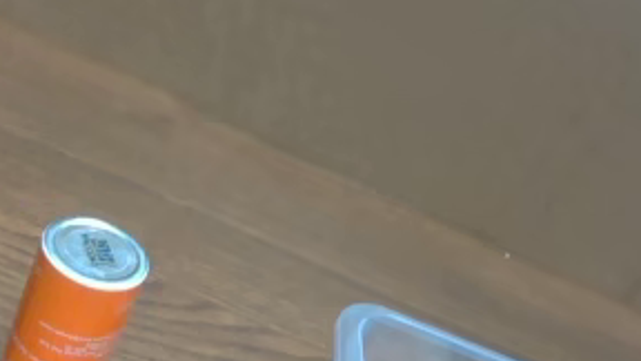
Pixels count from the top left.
What's the 3D distance point (x=588, y=319) to point (x=174, y=54) in centimetres?

about 40.4 cm

Who is nearer to the camera, point (x=174, y=54) or point (x=21, y=353)?

point (x=21, y=353)

Which of point (x=159, y=350) and point (x=210, y=108) is the camera farther from?

point (x=210, y=108)

What's the camera depth reading for point (x=504, y=237) in centimetres?

about 66.1 cm

Can you tell how far point (x=132, y=88) is from the camera in centimetres?

about 59.2 cm

